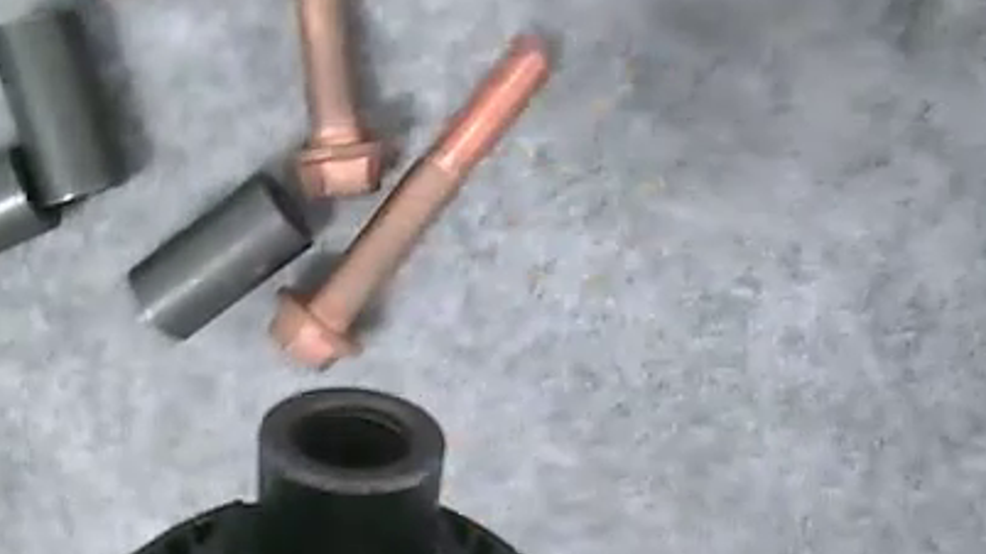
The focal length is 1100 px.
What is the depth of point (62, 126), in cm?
21.0
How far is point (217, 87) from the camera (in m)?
0.222
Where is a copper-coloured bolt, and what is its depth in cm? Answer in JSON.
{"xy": [312, 327], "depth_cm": 21.5}
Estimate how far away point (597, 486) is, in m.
0.234
